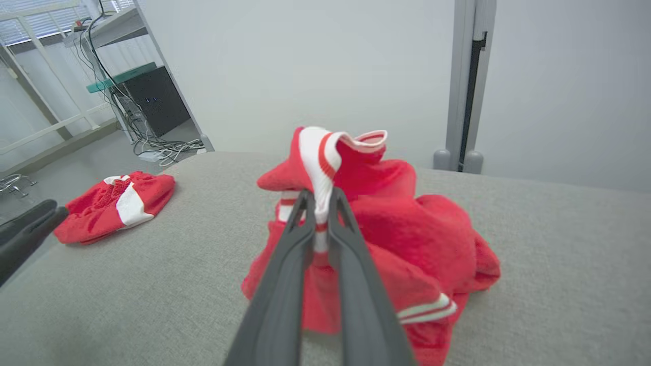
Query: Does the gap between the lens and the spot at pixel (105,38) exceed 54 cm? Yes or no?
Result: Yes.
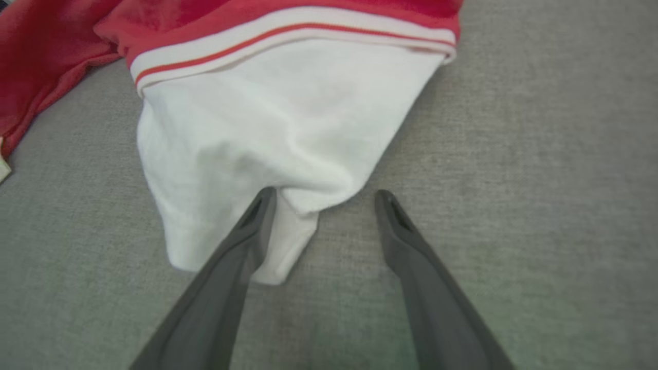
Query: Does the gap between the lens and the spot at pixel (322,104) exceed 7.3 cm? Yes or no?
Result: Yes.
